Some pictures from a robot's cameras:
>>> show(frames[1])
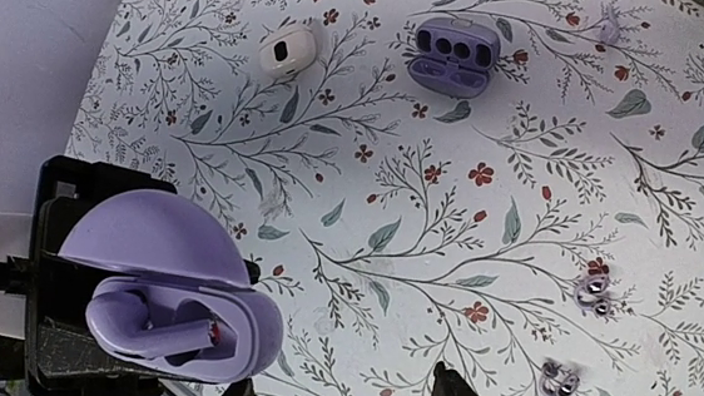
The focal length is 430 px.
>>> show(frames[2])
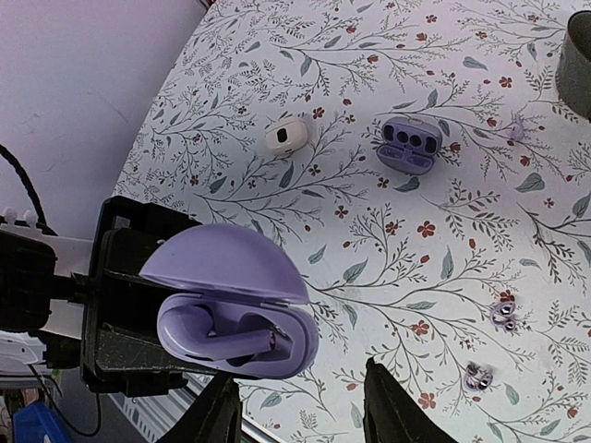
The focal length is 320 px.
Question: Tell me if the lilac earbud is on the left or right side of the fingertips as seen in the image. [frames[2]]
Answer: left

